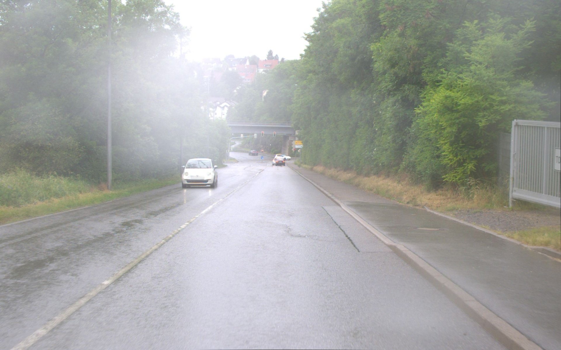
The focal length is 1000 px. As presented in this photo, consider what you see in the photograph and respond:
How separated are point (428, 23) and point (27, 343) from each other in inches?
1292

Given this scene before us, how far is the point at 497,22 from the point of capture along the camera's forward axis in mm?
31130

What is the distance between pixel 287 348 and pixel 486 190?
20.2 meters

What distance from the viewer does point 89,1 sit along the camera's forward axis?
40.4 m

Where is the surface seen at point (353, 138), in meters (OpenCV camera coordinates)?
(5.18, -2.30, 69.28)

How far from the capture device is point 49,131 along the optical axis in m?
37.7

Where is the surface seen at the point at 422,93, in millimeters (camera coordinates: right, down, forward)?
(5192, -2801, 36223)

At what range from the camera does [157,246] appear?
16.5 meters

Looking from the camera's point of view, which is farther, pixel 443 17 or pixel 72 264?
pixel 443 17

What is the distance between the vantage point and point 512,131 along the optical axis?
28906 millimetres

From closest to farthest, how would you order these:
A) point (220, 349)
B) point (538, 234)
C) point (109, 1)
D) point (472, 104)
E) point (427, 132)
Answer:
point (220, 349)
point (538, 234)
point (472, 104)
point (427, 132)
point (109, 1)

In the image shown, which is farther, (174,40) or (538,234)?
(174,40)

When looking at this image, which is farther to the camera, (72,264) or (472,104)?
(472,104)

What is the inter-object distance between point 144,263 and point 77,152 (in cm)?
2463

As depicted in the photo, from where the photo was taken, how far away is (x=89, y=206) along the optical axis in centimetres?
2946

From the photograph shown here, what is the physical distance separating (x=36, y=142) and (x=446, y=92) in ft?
54.3

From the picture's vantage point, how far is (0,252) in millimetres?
15208

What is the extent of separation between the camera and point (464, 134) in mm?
28771

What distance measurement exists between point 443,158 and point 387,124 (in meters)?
13.9

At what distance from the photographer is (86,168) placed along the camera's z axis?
41663 mm

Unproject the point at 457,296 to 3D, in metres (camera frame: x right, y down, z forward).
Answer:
(1.85, 1.29, 10.36)

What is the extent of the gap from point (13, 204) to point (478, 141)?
12897 millimetres

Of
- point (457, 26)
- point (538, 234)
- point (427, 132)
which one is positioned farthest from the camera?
point (427, 132)
